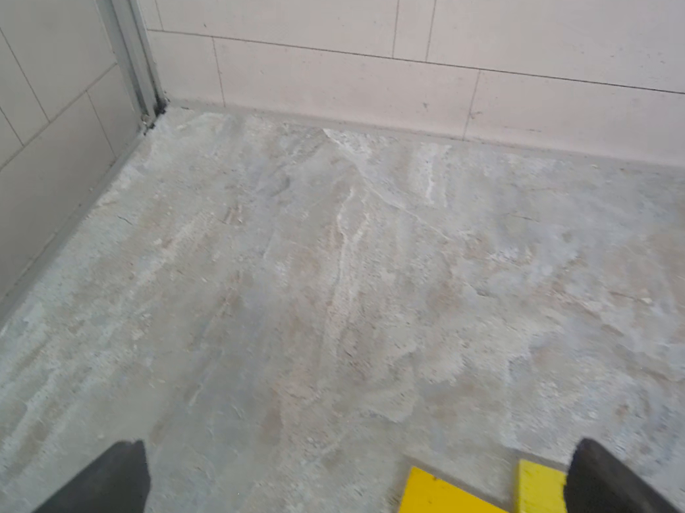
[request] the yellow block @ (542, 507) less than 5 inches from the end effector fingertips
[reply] No.
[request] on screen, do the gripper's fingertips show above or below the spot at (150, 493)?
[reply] Above.
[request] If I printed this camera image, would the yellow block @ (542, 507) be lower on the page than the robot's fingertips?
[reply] Yes.
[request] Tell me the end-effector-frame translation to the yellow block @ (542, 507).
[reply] 4.2 inches right, 6.8 inches down, 3.5 inches forward.
